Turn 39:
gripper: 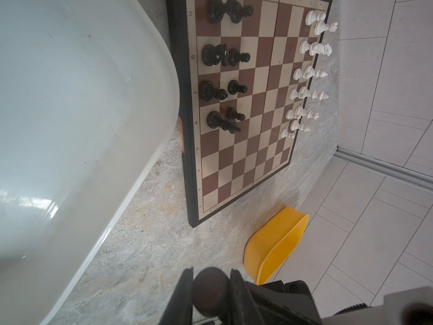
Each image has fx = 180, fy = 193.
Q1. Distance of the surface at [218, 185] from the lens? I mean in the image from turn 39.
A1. 29cm

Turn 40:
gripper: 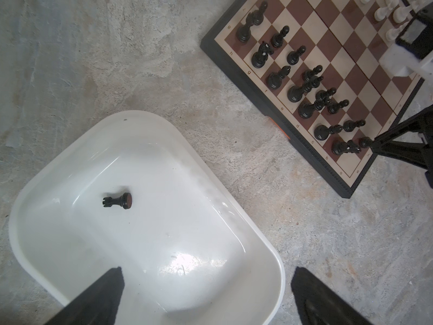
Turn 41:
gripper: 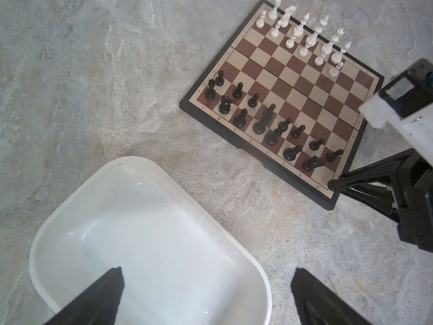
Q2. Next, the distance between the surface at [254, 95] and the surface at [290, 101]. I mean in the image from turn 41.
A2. 8cm

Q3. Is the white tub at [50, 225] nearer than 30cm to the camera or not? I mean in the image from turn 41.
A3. yes

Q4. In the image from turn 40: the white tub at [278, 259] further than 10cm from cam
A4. yes

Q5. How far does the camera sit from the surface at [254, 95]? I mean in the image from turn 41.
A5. 30cm

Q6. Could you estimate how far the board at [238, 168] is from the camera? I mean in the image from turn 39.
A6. 31cm

